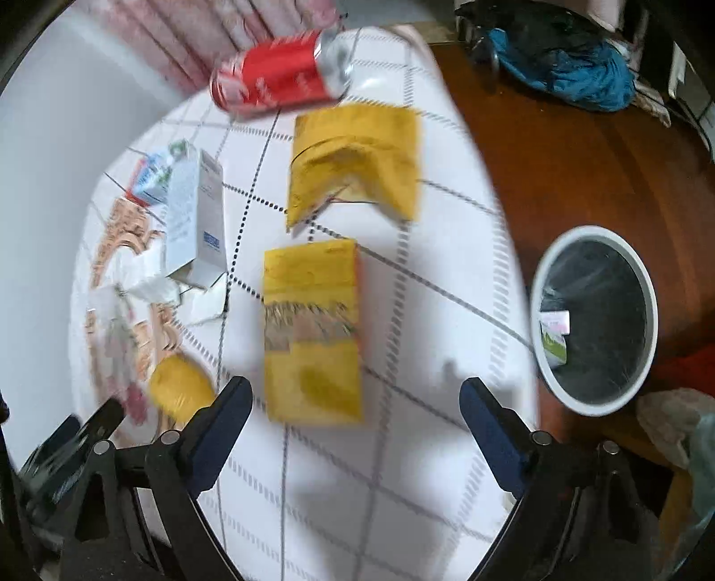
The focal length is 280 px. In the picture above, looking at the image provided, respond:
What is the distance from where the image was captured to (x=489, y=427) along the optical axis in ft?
0.254

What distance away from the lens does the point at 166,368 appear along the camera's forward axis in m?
0.154

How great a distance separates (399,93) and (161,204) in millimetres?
240

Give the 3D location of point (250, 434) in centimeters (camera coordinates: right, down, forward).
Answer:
(-6.9, 8.4, 15.3)

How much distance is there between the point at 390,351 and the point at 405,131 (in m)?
0.119

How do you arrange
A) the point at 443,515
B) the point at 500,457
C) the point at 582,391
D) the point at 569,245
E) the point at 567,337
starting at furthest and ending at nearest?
1. the point at 567,337
2. the point at 582,391
3. the point at 569,245
4. the point at 443,515
5. the point at 500,457

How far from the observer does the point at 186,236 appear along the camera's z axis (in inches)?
5.81

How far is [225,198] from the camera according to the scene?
0.186 metres

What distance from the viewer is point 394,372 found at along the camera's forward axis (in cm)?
13.9

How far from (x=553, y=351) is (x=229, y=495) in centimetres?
51.8

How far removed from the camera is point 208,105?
225 mm

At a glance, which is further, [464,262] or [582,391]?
[582,391]

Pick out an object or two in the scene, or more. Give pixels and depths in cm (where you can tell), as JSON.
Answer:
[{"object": "white-rimmed bin", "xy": [595, 317]}, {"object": "yellow peel", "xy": [181, 393], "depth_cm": 14.6}, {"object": "red can", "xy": [277, 78], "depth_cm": 14.0}, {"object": "yellow-orange box", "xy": [311, 331], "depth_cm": 14.5}, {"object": "blue cloth", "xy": [568, 67]}, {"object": "yellow bag", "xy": [358, 161], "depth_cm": 11.9}]

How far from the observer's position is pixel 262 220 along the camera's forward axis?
173 mm

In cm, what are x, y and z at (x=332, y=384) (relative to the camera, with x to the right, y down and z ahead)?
(-1.3, 4.3, 13.9)

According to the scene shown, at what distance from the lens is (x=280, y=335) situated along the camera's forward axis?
0.490 ft

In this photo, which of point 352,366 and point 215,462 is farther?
point 352,366

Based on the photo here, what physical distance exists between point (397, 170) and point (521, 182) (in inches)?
24.89
